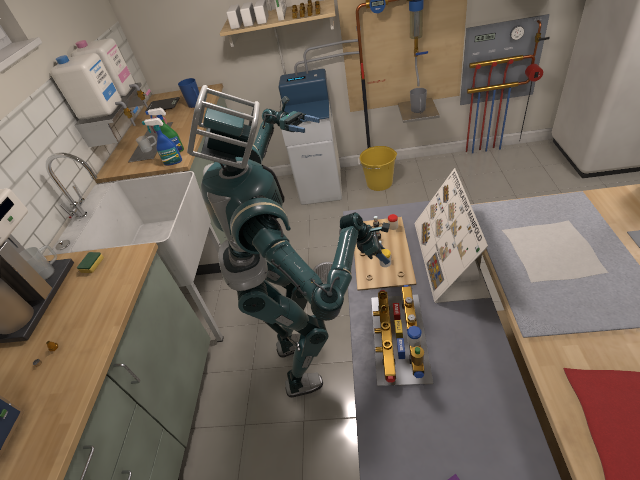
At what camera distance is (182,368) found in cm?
195.7

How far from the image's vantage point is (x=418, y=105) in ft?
9.585

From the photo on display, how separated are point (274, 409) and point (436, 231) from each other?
1250mm

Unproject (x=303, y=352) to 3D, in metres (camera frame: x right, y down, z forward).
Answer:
(-0.075, 0.513, 1.848)

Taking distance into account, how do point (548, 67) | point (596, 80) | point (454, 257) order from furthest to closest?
point (548, 67) → point (596, 80) → point (454, 257)

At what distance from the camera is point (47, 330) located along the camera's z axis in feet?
5.012

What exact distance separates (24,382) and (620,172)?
364.6cm

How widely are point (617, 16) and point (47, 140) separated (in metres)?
3.165

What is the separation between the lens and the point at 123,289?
162.0 centimetres

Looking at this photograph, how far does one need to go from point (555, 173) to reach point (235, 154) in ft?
8.854

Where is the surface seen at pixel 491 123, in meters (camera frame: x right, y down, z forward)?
(1.382, -0.939, 3.264)

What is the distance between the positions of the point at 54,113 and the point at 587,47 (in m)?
3.210

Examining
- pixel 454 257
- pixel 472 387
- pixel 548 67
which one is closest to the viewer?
pixel 472 387

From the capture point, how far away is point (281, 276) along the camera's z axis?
186.6cm

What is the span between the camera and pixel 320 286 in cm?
111.9

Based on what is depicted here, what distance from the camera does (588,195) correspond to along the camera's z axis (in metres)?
1.580

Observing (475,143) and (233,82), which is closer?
(233,82)

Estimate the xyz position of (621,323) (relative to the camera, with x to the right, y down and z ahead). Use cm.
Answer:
(87.7, 24.3, 117.8)

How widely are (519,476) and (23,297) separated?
1.806 metres

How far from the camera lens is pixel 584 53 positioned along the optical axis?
2.688 metres

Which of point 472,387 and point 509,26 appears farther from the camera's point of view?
point 509,26

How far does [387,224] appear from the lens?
4.320 ft

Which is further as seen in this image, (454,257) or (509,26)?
(509,26)
